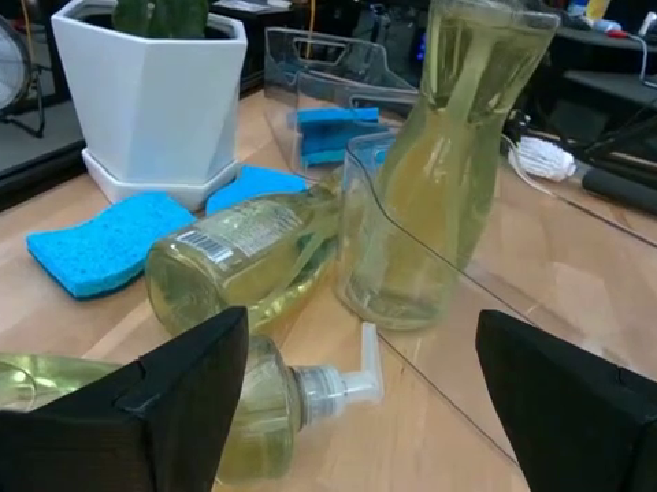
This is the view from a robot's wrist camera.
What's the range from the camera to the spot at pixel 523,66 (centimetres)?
23.1 cm
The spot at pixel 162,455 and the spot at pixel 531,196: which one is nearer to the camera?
the spot at pixel 162,455
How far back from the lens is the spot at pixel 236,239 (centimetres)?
24.5 cm
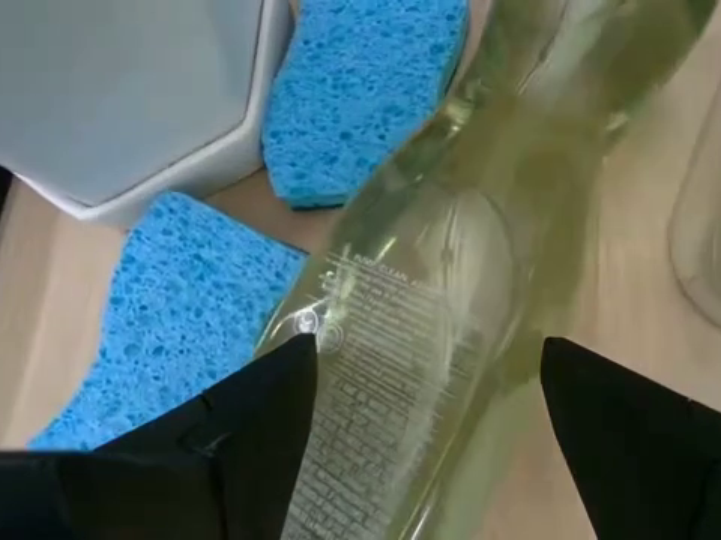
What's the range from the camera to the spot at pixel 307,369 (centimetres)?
9.3 cm
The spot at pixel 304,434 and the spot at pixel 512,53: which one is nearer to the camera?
the spot at pixel 304,434
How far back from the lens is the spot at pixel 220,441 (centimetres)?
6.1 cm
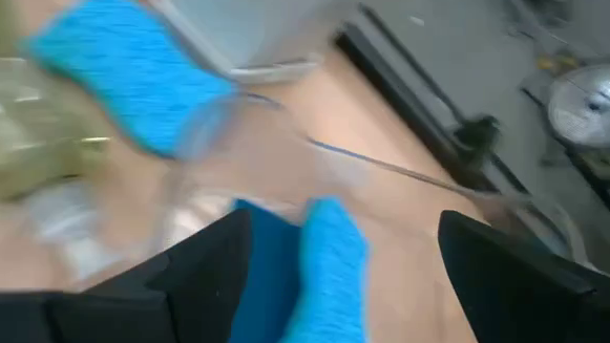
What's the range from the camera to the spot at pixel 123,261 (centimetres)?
19.6 cm
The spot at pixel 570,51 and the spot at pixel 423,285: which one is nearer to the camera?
the spot at pixel 423,285
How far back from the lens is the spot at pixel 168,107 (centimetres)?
21.7 cm
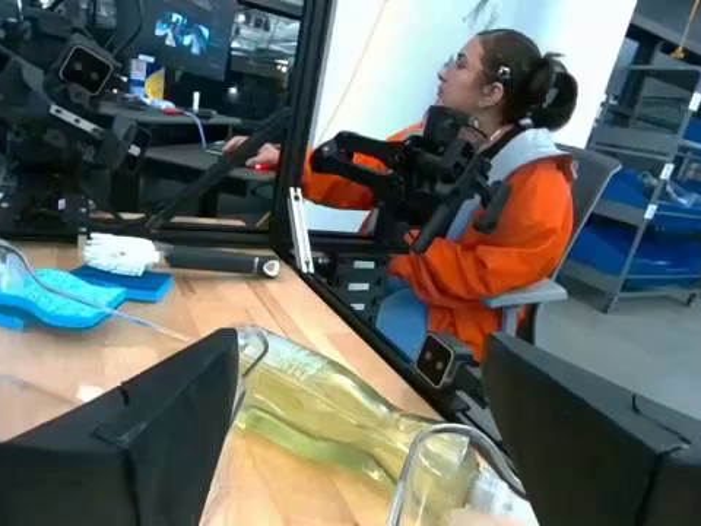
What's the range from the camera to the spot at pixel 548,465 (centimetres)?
8.4 cm
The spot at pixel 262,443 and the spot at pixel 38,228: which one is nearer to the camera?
the spot at pixel 262,443
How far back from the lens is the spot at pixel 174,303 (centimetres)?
56.6 cm
